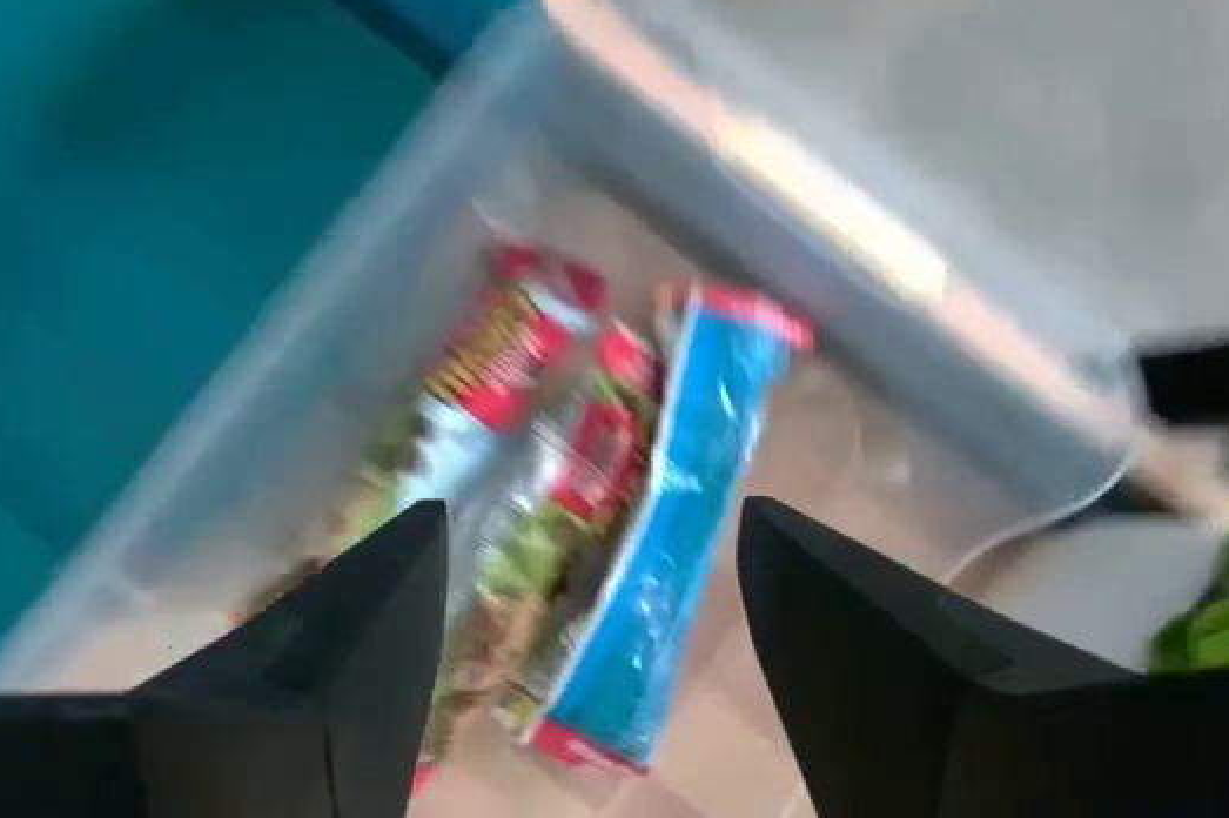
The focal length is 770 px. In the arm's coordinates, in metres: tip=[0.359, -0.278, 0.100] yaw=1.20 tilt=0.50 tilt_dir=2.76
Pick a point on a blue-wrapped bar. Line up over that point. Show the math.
Blue-wrapped bar: pixel (663, 518)
Where the gripper would land: (569, 515)
Gap right in the image ≈ 0.022 m
Gap up in the image ≈ -0.001 m
Image right, in the arm's axes = (cos(yaw), sin(yaw)) = (cos(1.20), sin(1.20)) = (0.362, 0.932)
Image up, in the arm's axes = (-sin(yaw), cos(yaw)) = (-0.932, 0.362)
Move = gap right × image right + gap up × image up = 0.022 × (0.362, 0.932) + (-0.001) × (-0.932, 0.362) = (0.009, 0.020) m
New position = tip + move = (0.359, -0.278) + (0.009, 0.020) = (0.368, -0.258) m
Distance to move = √(0.009² + 0.020²) = 0.022 m
Lined up to begin with (within 0.02 m)? 0.022 ≥ 0.02, so no
